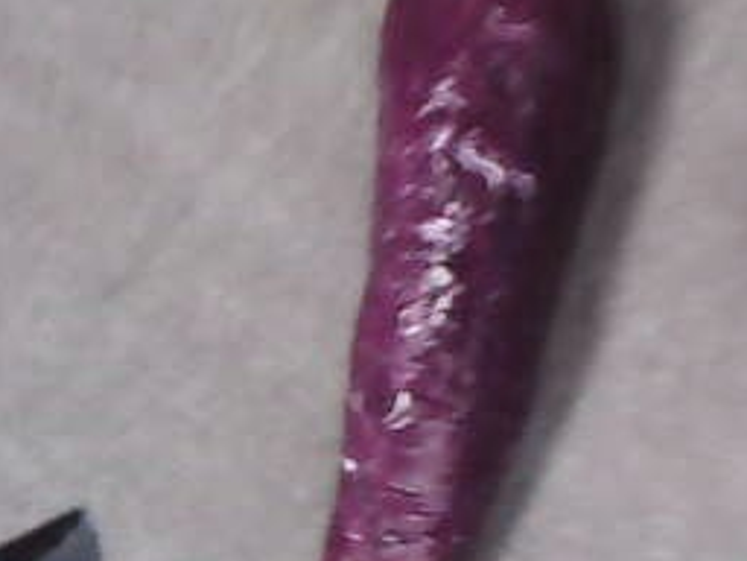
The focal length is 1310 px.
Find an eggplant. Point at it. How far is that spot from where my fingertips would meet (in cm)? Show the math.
Where the fingertips would meet: pixel (567, 545), depth ≈ 13.4 cm
Eggplant: pixel (497, 54), depth ≈ 23.8 cm
Ahead = object depth - fingertip depth = 23.8 - 13.4 = 10.4 cm
Right of the fingertips ≈ -1.3 cm
Down from the fingertips ≈ -6.9 cm
Total distance = √(ahead² + right² + down²) = √(10.4² + (-1.3)² + (-6.9)²) = 12.5 cm
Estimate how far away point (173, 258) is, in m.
0.284
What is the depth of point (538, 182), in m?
0.244
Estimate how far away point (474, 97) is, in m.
0.237
